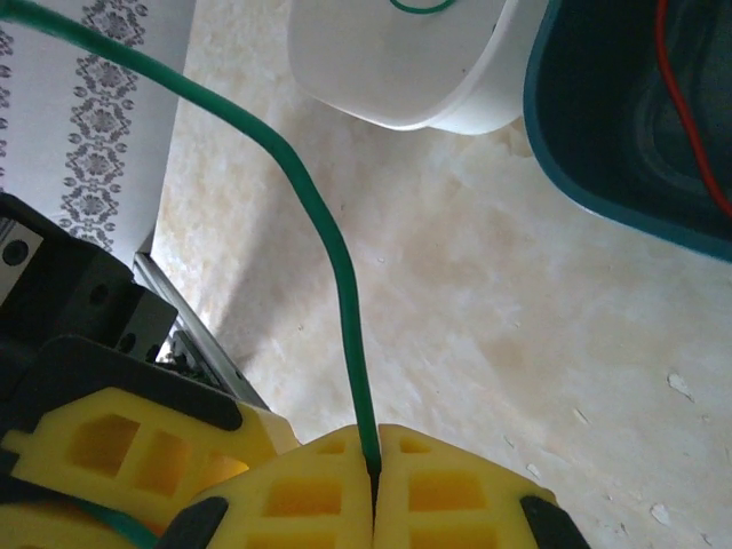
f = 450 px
- Give an estimate of the distance between the surface at (698, 201) and the white bin at (400, 69). (Unit: cm) Leave out the unit.
= 19
- Give an estimate of the distance between the surface at (511, 50) and the surface at (236, 380). (Unit: cm) Leave out the unit.
= 37
- Give an estimate of the distance between the surface at (428, 152) and the surface at (70, 174). (Unit: cm) Leave out the unit.
= 54
- Give an estimate of the distance between the surface at (667, 334) and the surface at (64, 265). (Unit: cm) Leave out the unit.
= 21
- How far from the camera would you say the surface at (511, 50) is in cm? Leave out the unit.
= 17
- Give me the depth of the surface at (70, 174). (Unit: cm) Leave out the unit.
= 60
- So how far away from us is the white bin at (400, 69) in this picture in cm? Leave out the unit.
= 29
